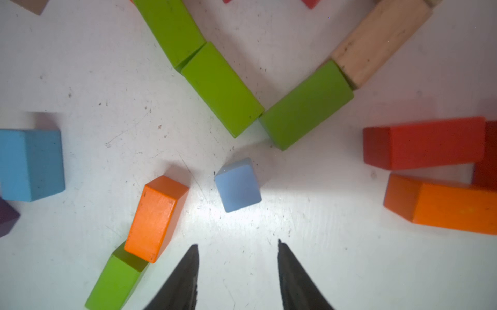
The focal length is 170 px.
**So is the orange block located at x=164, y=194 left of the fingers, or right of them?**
left

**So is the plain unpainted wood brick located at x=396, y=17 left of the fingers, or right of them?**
right

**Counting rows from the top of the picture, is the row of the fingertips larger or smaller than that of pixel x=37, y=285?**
smaller

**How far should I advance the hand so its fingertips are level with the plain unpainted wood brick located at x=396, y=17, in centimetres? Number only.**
7.8

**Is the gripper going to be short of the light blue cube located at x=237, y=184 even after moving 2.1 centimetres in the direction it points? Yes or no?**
yes

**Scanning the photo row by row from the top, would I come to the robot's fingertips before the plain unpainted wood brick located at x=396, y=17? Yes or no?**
no

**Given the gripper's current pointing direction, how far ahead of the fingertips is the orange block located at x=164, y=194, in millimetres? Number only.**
48

